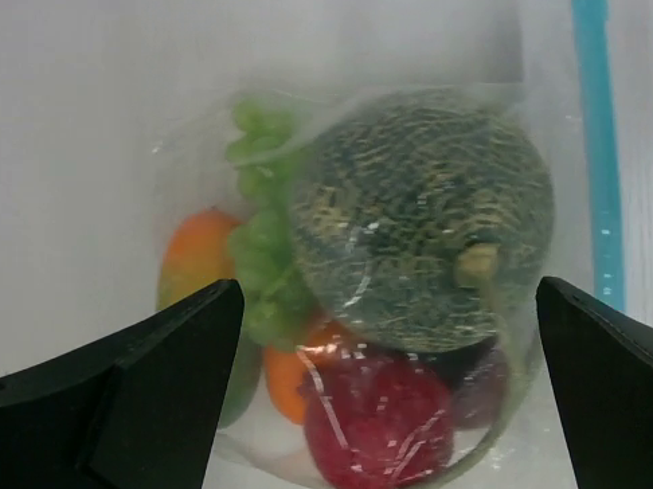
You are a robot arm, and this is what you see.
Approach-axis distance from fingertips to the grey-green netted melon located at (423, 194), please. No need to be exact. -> 6 cm or so.
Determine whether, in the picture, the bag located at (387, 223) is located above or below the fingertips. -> In the picture, the bag located at (387, 223) is above the fingertips.
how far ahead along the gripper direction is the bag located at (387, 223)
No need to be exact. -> Estimated 5 cm.
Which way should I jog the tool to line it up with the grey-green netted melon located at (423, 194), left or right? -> Right.
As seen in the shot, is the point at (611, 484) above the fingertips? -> No.
